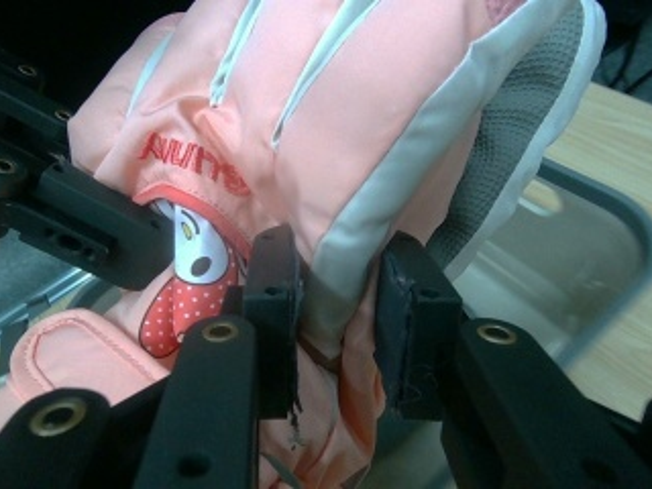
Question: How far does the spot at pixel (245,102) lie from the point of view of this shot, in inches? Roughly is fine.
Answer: 4 in.

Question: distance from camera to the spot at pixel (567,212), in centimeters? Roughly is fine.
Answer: 25 cm.

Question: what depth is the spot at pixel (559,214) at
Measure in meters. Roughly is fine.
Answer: 0.26 m.

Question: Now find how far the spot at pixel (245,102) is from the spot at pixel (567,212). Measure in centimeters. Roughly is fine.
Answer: 21 cm.

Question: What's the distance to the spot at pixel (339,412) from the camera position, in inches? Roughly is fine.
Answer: 4 in.

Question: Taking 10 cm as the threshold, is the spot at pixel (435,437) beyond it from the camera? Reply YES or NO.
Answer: YES.

